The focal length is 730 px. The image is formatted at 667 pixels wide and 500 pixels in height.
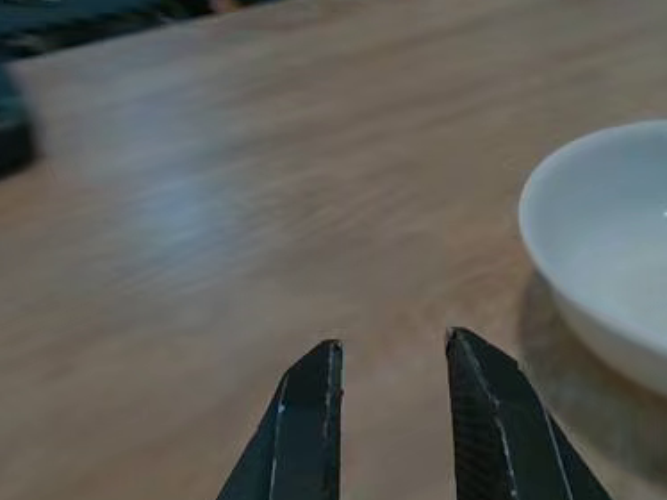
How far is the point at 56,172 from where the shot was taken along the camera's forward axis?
43.6cm

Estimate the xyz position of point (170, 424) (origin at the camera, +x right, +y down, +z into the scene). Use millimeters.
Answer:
(-60, 64, 267)

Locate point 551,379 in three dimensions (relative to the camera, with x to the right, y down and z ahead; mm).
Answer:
(81, 48, 267)

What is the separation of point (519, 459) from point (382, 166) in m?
0.336

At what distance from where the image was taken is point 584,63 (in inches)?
19.42

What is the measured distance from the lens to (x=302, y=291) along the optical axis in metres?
0.324

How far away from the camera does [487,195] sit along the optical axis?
0.375 metres

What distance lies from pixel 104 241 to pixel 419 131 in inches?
7.61

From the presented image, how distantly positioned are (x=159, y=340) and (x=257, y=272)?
5.7 cm

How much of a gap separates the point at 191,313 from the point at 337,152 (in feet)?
0.491

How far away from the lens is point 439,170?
1.311 ft

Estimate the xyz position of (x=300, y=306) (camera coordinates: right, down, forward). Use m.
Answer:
(-0.014, 0.024, 0.315)

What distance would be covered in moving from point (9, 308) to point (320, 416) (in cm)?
28.8

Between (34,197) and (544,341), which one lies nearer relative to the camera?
(544,341)

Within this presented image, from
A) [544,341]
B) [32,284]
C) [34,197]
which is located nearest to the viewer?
[544,341]

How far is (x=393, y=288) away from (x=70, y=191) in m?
0.207

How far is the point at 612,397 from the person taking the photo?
0.258 metres

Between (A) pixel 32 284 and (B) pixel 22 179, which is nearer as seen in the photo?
(A) pixel 32 284

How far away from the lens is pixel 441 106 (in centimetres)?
46.2

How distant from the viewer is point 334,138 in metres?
0.439

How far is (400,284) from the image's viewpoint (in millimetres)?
321

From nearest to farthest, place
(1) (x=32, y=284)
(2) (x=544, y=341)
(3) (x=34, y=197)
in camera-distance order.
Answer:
1. (2) (x=544, y=341)
2. (1) (x=32, y=284)
3. (3) (x=34, y=197)

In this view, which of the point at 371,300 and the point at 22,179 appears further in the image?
the point at 22,179
